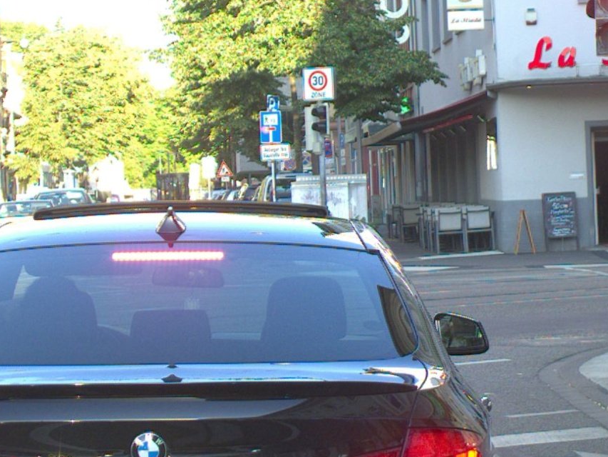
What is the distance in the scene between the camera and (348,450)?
565cm

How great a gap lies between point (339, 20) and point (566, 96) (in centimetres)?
542

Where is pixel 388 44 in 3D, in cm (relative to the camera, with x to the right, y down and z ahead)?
(174, -372, 4990)

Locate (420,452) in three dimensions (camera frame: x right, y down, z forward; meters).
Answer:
(0.27, 0.51, 5.64)

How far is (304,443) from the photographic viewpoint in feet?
18.0

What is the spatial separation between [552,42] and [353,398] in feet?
136

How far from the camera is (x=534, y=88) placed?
4673cm

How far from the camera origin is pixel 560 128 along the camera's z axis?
153 ft

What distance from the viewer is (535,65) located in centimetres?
4673

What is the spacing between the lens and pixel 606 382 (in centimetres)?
1749

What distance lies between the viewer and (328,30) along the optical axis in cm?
5047

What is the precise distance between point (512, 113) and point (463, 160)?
12.0 meters

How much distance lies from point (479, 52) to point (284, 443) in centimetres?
4983

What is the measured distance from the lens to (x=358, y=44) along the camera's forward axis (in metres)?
49.3

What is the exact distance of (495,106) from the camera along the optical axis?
171 ft

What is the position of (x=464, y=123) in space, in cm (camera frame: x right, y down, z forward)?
(385, -250, 5871)
